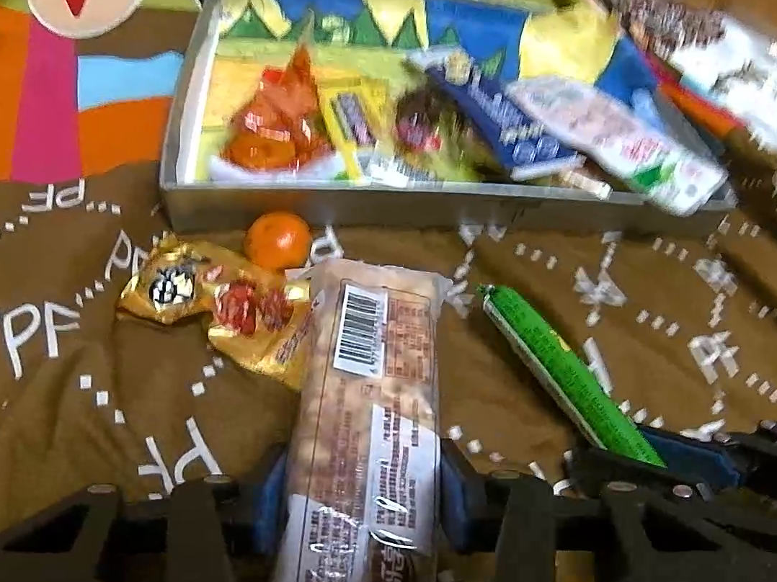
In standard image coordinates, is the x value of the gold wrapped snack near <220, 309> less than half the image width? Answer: Yes
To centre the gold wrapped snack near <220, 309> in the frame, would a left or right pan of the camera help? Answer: Left
